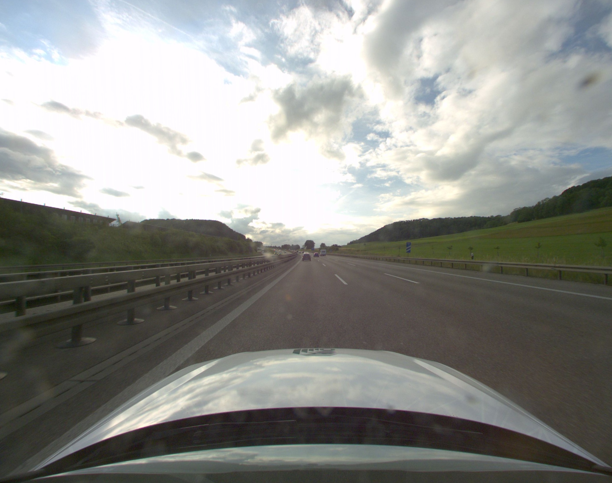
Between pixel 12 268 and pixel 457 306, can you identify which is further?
pixel 12 268

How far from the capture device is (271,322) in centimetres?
578

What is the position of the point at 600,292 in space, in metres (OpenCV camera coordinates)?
(10.49, 1.80, 8.91)

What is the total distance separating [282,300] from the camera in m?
8.52

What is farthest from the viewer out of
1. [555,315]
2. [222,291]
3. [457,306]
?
[222,291]

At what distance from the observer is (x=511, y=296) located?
8516mm

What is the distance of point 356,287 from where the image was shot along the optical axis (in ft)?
37.6

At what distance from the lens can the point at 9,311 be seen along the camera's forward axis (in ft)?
15.0

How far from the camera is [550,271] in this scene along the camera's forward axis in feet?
47.4

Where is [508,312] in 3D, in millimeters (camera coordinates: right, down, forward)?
(5060, 1755, 6279)

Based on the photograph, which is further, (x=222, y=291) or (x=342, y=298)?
(x=222, y=291)

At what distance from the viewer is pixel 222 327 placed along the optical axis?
217 inches

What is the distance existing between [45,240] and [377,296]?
3444cm

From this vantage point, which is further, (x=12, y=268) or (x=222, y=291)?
(x=12, y=268)

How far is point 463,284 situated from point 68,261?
3691 cm

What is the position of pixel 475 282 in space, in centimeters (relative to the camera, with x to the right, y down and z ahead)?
(841, 202, 1252)

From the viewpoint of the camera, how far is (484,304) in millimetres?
7247

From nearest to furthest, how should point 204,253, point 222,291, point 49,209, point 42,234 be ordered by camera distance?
1. point 222,291
2. point 42,234
3. point 49,209
4. point 204,253

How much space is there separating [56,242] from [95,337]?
32.9 m

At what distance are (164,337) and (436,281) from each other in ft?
41.5

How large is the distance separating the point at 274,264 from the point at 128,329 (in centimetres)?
1911

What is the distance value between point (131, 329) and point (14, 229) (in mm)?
33044

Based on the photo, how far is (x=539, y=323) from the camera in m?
5.24
